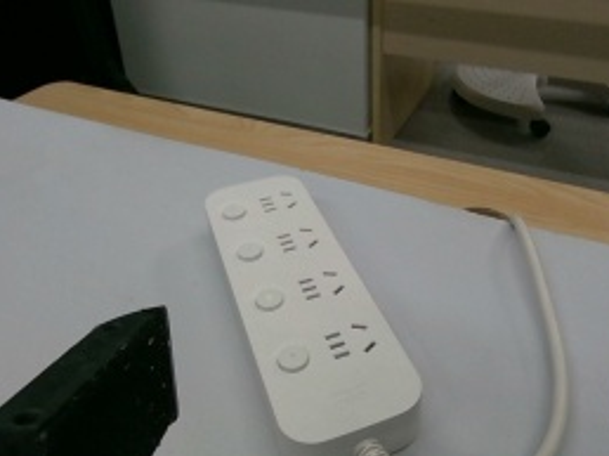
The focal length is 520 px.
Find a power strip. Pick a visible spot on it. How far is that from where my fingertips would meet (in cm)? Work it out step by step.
Where the fingertips would meet: pixel (386, 313), depth ≈ 11.2 cm
Power strip: pixel (338, 372), depth ≈ 23.3 cm
Ahead = object depth − fingertip depth = 23.3 − 11.2 = 12.1 cm
Right of the fingertips ≈ -1.2 cm
Down from the fingertips ≈ 3.4 cm
Total distance = √(ahead² + right² + down²) = √(12.1² + (-1.2)² + 3.4²) = 12.6 cm
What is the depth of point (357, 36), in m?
1.34
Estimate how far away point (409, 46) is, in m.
1.29
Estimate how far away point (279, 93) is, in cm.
153.4
